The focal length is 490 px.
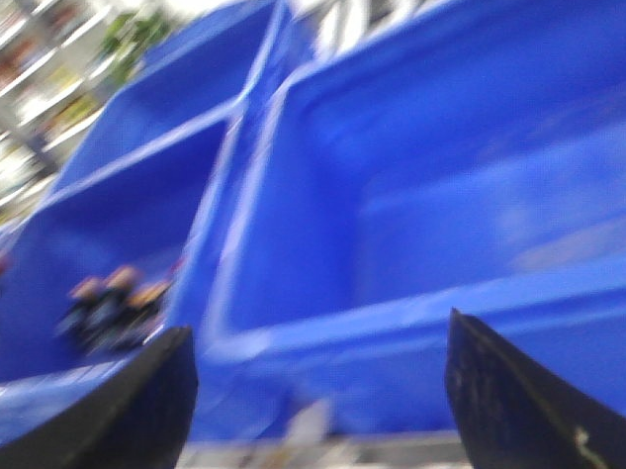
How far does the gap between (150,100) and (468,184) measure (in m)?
0.691

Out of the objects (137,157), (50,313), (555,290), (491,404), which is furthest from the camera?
(50,313)

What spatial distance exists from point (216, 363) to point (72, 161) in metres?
0.630

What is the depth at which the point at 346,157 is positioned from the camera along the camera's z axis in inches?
21.60

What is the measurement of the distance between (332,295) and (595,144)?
0.274m

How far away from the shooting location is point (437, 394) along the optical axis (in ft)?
0.996

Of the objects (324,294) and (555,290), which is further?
(324,294)

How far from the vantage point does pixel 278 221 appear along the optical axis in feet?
1.315

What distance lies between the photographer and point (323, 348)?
26.8cm

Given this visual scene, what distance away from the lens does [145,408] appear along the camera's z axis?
0.088 metres

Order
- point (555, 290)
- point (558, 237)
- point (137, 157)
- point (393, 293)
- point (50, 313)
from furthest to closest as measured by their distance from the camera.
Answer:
1. point (50, 313)
2. point (137, 157)
3. point (393, 293)
4. point (558, 237)
5. point (555, 290)

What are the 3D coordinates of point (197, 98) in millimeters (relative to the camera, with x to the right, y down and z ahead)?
(-222, -261, 930)

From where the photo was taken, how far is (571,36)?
428 mm

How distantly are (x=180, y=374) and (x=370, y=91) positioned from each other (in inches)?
17.12

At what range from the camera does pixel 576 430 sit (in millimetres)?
69

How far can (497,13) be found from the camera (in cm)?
42.1

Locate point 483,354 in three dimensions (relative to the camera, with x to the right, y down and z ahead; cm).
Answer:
(3.3, 2.3, 9.5)

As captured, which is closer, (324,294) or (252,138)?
(324,294)

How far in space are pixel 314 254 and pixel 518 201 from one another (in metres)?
0.195

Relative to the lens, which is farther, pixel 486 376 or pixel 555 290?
pixel 555 290

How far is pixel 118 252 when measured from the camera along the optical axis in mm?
786

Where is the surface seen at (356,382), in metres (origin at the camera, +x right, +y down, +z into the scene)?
(0.027, 0.092, 0.306)

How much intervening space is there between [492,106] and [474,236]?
139mm
